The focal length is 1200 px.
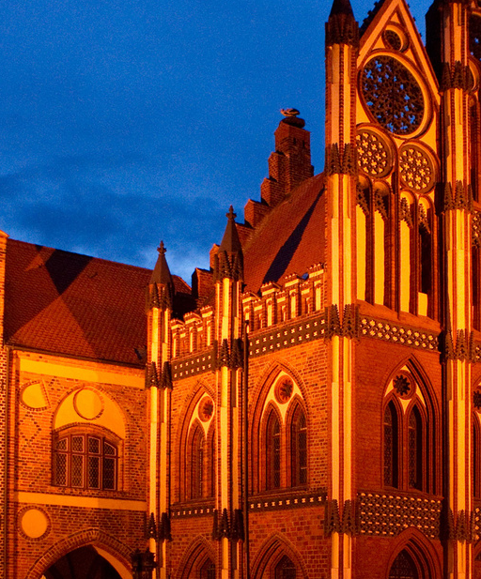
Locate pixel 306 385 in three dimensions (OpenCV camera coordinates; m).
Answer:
(1.71, 2.47, 30.98)

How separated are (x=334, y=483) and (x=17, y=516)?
10198 millimetres

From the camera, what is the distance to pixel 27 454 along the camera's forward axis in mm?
34966

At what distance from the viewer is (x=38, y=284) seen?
3866cm

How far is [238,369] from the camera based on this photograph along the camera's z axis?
3336 cm

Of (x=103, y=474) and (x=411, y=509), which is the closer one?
(x=411, y=509)

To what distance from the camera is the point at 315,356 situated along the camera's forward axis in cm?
3069

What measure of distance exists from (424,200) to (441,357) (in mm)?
4447

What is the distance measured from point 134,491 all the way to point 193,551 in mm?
3404

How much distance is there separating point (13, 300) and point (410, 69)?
13836mm

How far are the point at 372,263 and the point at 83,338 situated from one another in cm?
1032

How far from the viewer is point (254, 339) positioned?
33.1 meters

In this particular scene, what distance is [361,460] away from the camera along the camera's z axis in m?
29.9

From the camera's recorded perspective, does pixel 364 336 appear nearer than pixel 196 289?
Yes

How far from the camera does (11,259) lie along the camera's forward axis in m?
39.0

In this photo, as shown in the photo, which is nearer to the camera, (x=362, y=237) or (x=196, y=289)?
(x=362, y=237)

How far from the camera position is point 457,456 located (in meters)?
31.5

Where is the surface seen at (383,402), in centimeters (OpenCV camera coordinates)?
(367, 289, 3072)

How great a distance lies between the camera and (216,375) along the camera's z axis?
33.9 meters

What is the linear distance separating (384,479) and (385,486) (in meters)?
0.24

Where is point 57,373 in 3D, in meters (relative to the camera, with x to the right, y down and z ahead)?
(-5.46, 2.49, 36.15)
